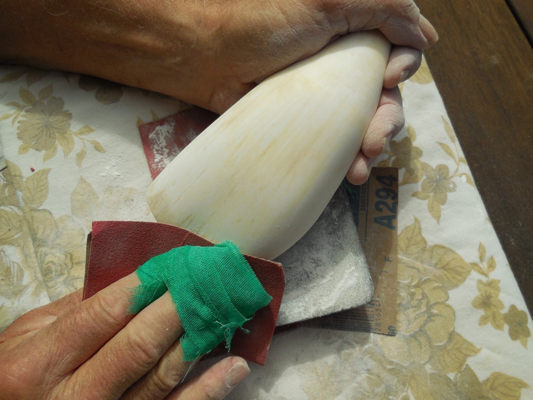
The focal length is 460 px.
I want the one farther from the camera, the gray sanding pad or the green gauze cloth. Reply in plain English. The gray sanding pad is farther.
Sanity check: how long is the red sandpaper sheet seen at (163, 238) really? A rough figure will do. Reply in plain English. It's about 130 millimetres long.
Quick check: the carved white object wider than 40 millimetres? yes
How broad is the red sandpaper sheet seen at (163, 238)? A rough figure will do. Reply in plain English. That'd be about 79 millimetres.
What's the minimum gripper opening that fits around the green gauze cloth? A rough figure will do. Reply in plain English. 71 millimetres or so.
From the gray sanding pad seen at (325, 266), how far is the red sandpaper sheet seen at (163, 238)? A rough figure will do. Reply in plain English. Somewhere around 127 millimetres.
